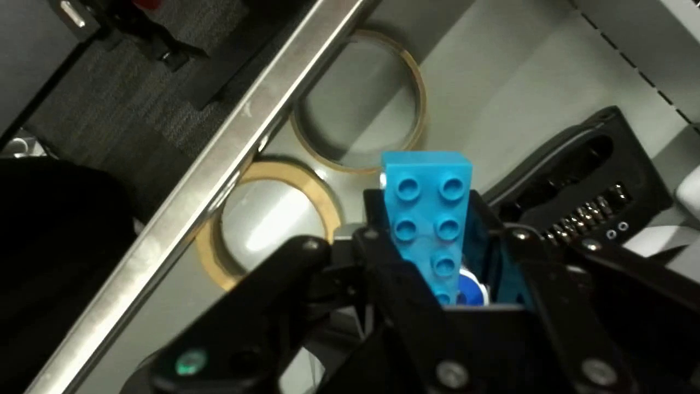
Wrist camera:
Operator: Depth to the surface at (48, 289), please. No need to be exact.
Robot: ~75 cm.
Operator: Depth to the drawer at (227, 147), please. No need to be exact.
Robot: ~19 cm.
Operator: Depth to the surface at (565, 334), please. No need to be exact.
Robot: ~8 cm.
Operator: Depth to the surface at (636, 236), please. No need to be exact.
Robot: ~25 cm.
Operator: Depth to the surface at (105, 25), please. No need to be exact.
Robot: ~29 cm.
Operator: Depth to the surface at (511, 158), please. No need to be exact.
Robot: ~27 cm.
